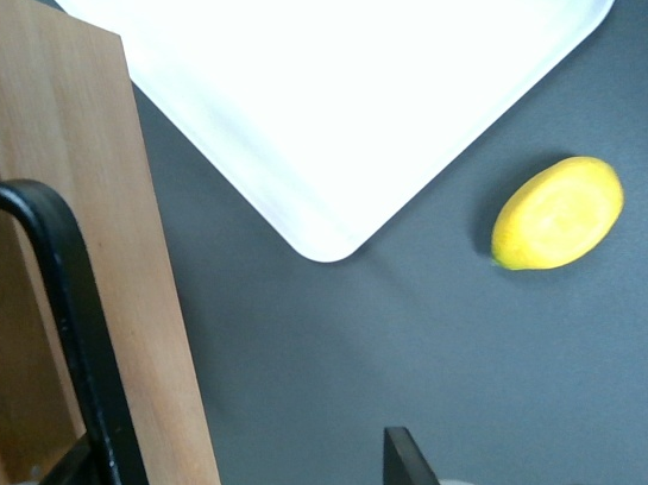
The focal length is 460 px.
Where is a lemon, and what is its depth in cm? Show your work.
Location: (557, 214)
Endpoints: (530, 179), (581, 256)
Apparent size = √((581 − 530)² + (256 − 179)²) = 92 px
Physical size ≈ 5.7 cm
Depth = focal length × physical size / apparent size = 460 × 5.7 / 92 = 28.5 cm
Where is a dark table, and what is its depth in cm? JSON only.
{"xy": [363, 373], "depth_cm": 39.6}
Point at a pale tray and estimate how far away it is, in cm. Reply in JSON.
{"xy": [363, 100], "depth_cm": 33.2}
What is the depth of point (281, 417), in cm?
43.4
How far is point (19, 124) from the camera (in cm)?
14.7
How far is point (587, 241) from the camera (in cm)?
28.2
